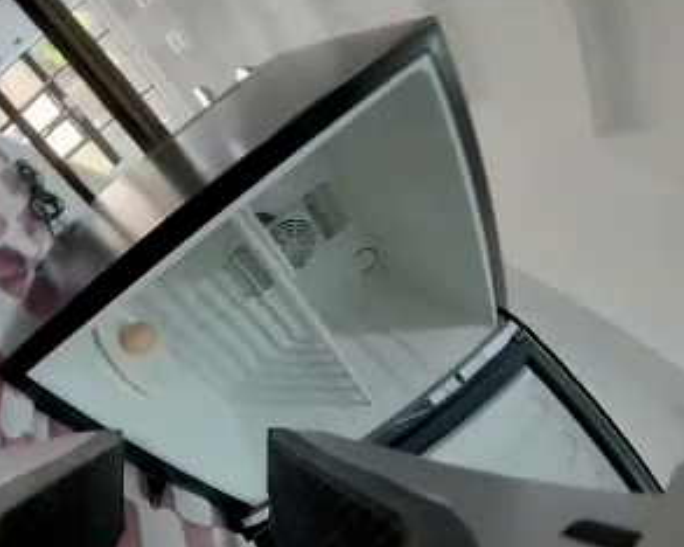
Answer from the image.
Query: Tell me the distance from the viewpoint to the point at 136,503.
Result: roughly 27.8 cm
Query: The point at 229,148 and the point at 199,527: which is further from the camera?
Result: the point at 199,527
Query: What's the spatial distance between the point at 127,113 and the point at 199,527?
Result: roughly 73.7 cm
Query: I need to know if the point at 421,157 is closer than 20 cm to the camera.
Result: no
Query: Say how far the point at 421,157 is from the point at 391,471.
Result: roughly 33.1 cm
